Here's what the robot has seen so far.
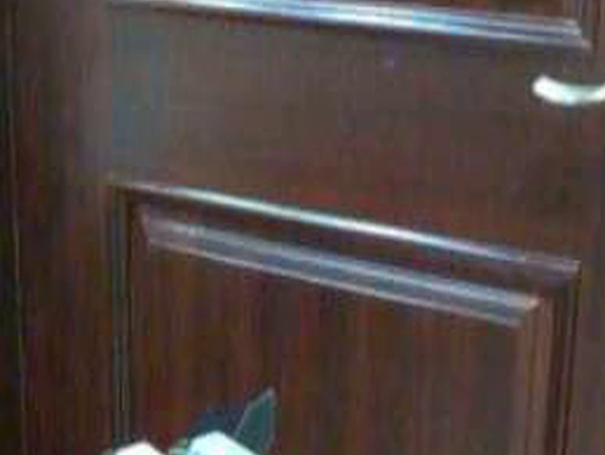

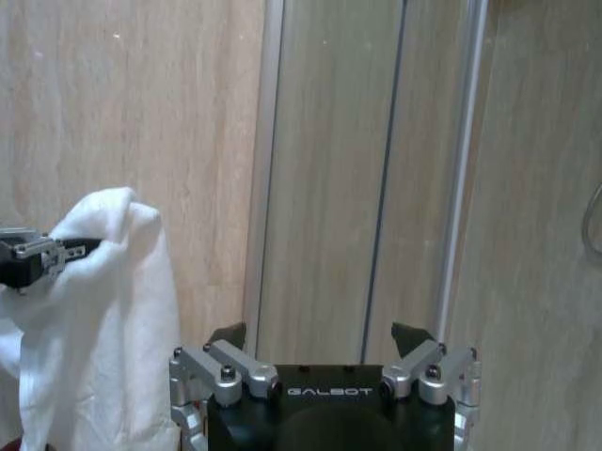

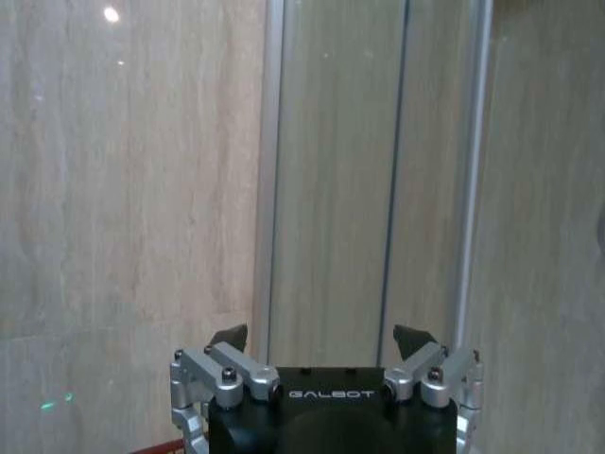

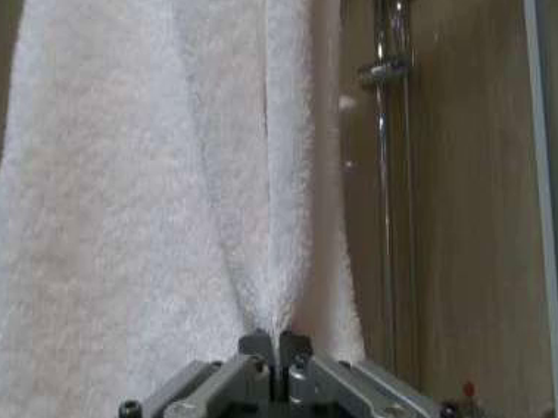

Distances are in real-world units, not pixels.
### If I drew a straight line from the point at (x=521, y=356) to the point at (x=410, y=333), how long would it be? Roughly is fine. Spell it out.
twenty centimetres

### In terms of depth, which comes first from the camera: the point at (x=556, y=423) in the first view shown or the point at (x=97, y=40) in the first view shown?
the point at (x=556, y=423) in the first view shown

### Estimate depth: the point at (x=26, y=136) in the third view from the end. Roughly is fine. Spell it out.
fifty-two centimetres

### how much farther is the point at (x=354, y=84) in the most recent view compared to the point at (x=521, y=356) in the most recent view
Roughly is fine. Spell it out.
twenty-nine centimetres

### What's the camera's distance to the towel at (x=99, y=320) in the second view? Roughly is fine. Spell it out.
forty-five centimetres

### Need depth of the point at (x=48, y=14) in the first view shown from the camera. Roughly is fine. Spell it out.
seventy-seven centimetres

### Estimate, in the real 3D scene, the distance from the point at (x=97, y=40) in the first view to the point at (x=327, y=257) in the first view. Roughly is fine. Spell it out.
twenty-seven centimetres

